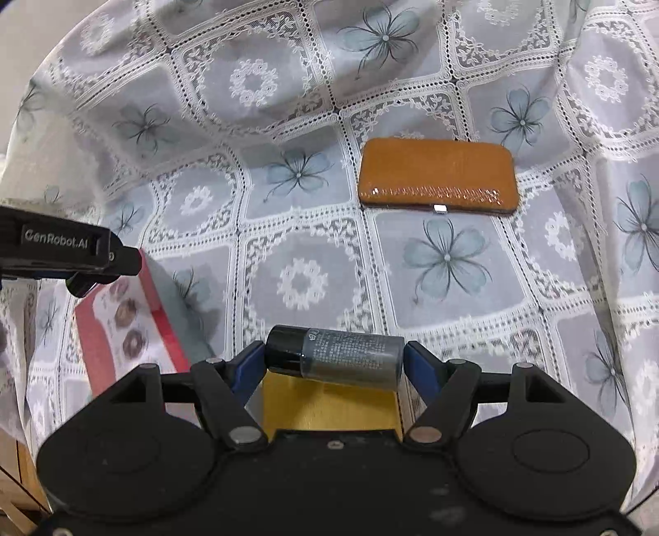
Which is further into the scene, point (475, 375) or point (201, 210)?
Point (201, 210)

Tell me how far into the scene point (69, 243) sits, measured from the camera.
~0.092 metres

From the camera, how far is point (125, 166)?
~0.295 metres

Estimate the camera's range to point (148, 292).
~0.207 metres

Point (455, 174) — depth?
~0.258 metres

